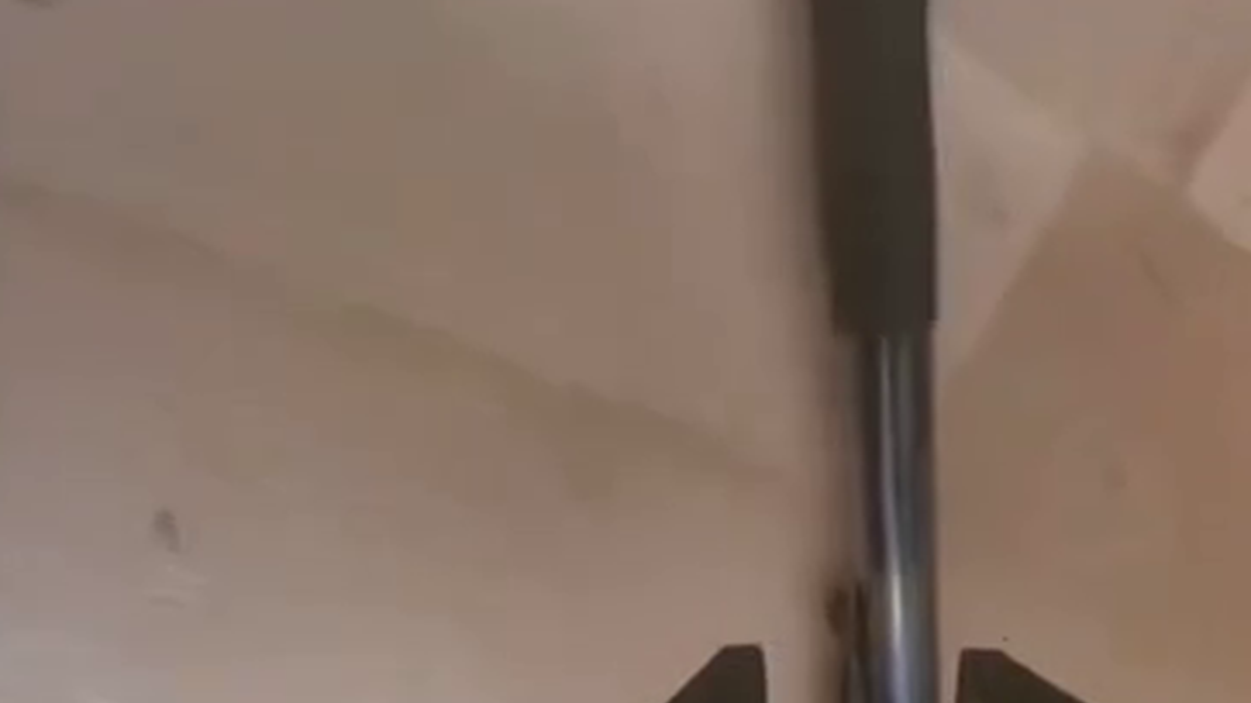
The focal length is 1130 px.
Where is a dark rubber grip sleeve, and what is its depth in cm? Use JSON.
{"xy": [887, 118], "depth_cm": 10.8}
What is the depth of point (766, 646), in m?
0.138
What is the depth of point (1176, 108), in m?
0.126
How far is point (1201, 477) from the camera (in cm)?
15.4
